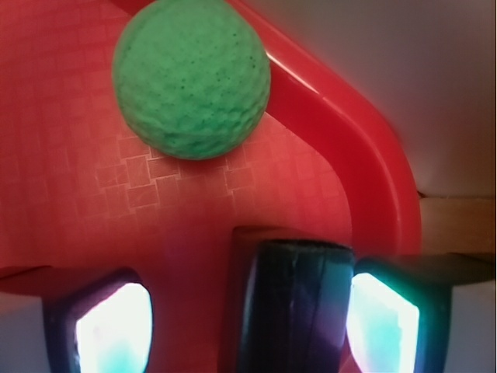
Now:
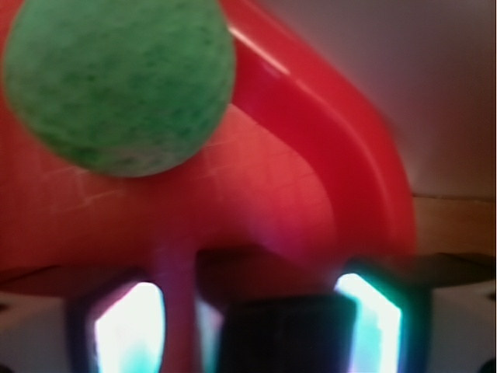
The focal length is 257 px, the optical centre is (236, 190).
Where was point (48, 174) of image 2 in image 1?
[124, 159]
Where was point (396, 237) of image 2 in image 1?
[401, 224]
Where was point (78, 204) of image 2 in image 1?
[145, 184]
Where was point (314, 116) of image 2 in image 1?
[331, 121]
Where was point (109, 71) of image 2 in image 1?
[193, 83]
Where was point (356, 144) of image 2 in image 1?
[367, 144]
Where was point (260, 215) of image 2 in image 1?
[285, 203]
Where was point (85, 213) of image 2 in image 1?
[150, 191]
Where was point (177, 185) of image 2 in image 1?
[220, 173]
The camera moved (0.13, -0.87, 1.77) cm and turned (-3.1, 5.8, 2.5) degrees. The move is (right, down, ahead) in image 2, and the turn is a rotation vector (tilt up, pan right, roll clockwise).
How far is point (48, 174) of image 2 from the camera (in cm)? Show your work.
Match in image 1: (124, 159)
Lens distortion: too large to triangulate
Depth by eye ≈ 6.1 cm
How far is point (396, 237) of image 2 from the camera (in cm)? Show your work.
Match in image 1: (401, 224)
Lens distortion: too large to triangulate
Depth by eye ≈ 7.1 cm
